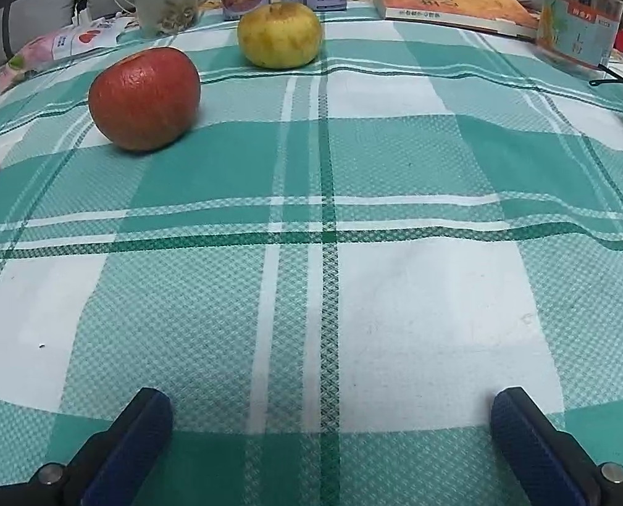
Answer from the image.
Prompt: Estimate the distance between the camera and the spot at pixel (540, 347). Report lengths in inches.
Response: Roughly 4.5 inches from the viewpoint.

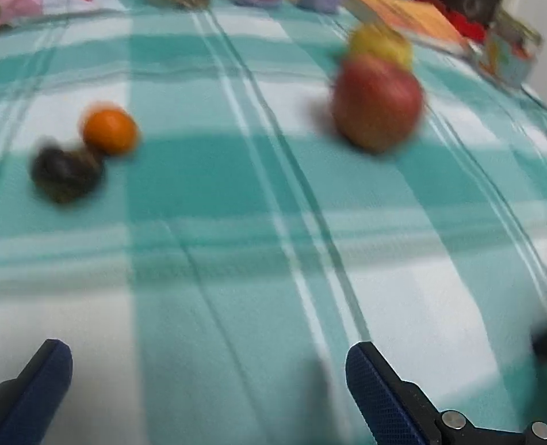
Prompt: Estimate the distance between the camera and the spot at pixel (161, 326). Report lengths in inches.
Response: Roughly 5.1 inches from the viewpoint.

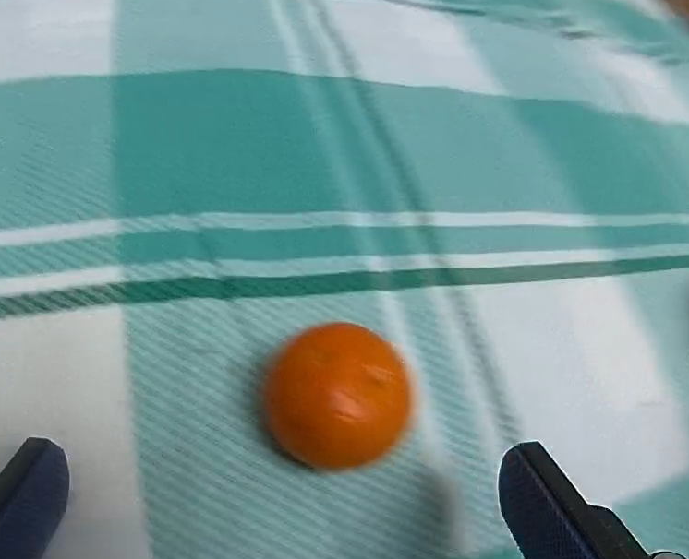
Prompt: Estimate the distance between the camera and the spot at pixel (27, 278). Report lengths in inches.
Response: Roughly 5.2 inches from the viewpoint.

